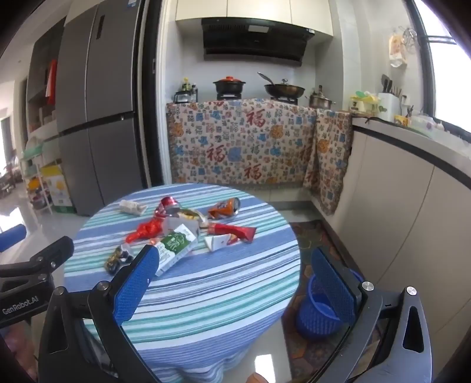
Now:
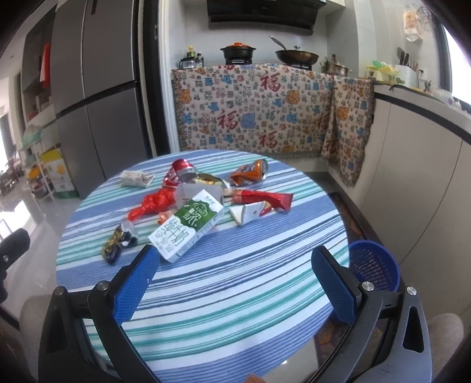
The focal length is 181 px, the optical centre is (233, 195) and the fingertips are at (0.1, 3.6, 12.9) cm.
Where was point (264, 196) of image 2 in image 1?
[232, 230]
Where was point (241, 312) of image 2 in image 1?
[204, 313]
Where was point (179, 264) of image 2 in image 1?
[162, 277]
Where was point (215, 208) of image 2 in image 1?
[190, 238]
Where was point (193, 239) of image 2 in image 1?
[173, 260]
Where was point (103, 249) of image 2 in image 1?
[106, 263]
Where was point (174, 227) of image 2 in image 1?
[160, 250]
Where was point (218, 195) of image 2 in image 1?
[194, 228]
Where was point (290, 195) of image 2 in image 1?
[254, 228]
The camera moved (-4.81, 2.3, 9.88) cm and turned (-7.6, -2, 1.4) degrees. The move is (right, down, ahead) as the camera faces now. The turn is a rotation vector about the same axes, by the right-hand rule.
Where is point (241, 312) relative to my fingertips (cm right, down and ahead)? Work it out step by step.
Match in image 1: (204, 313)
Lens distortion: too large to triangulate
Estimated depth ≈ 19.8 cm
Right of the camera ≈ 1.0 cm
Down from the camera ≈ 15.2 cm
Offset = (right, down, depth) − fingertips = (1.0, 15.2, 19.8) − (0.1, 3.6, 12.9) = (0.9, 11.6, 6.9) cm
Between the fingers? no
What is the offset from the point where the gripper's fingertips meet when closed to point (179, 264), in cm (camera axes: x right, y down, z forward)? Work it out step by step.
Match in image 1: (162, 277)
Lens distortion: too large to triangulate
Estimated depth ≈ 26.0 cm
Right of the camera ≈ -8.5 cm
Down from the camera ≈ 10.9 cm
Offset = (right, down, depth) − fingertips = (-8.5, 10.9, 26.0) − (0.1, 3.6, 12.9) = (-8.6, 7.3, 13.1) cm
Between the fingers? no
